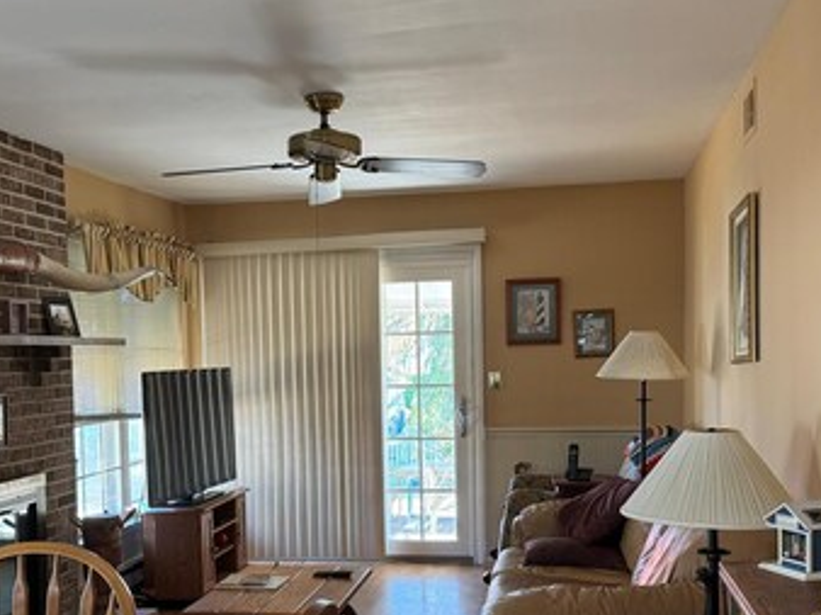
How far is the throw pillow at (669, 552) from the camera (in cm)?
346.5
